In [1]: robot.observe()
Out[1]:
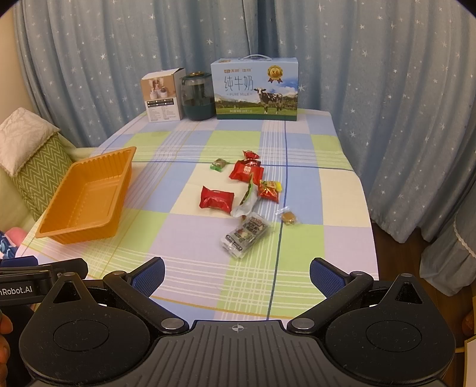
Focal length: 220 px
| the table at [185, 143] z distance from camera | 62.8 centimetres. |
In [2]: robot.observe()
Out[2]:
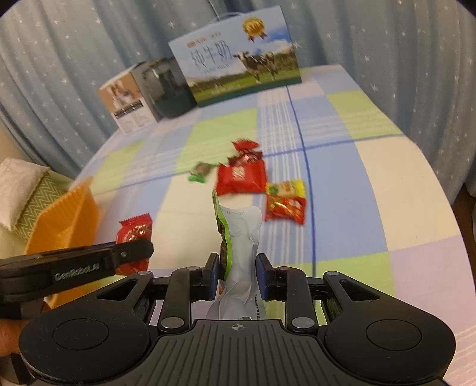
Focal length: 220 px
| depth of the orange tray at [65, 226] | 39.7 centimetres. |
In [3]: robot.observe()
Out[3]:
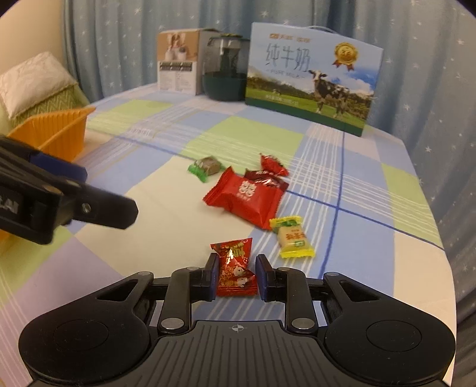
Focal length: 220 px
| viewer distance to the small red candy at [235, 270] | 13.8 centimetres. |
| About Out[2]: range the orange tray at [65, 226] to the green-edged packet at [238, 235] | 47.1 centimetres. |
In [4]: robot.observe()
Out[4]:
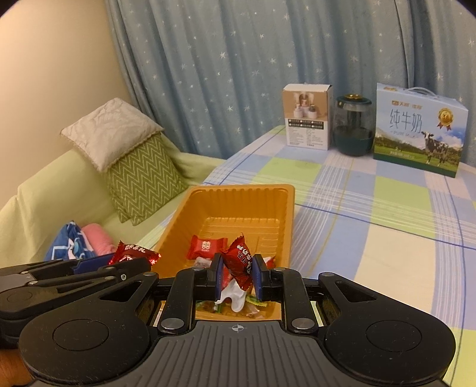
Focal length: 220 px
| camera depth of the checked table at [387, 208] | 38.9 centimetres. |
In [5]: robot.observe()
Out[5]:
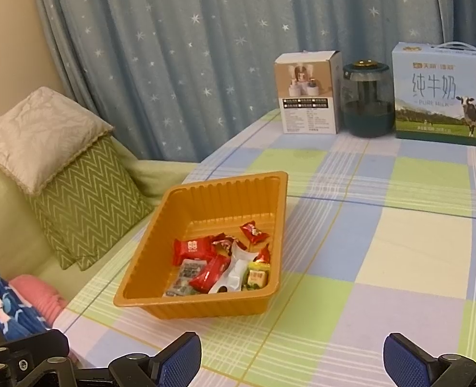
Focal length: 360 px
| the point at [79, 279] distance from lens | 116.3 centimetres. |
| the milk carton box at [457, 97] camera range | 62.6 centimetres. |
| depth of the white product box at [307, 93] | 80.3 centimetres. |
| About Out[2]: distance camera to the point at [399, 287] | 15.2 centimetres. |
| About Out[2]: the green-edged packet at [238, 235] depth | 14.3 centimetres. |
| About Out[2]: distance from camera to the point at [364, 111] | 32.0 centimetres. |
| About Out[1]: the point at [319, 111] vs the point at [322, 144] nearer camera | The point at [322, 144]. |
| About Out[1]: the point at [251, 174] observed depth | 46.9 centimetres. |
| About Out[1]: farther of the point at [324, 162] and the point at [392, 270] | The point at [392, 270]. |
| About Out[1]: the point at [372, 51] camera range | 57.5 centimetres. |
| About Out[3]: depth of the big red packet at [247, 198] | 20.3 centimetres. |
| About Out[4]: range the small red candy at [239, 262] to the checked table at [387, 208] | 39.7 centimetres. |
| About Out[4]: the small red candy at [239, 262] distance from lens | 14.0 centimetres. |
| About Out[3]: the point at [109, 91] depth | 96.4 centimetres. |
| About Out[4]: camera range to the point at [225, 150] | 125.4 centimetres. |
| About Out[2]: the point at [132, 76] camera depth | 48.3 centimetres. |
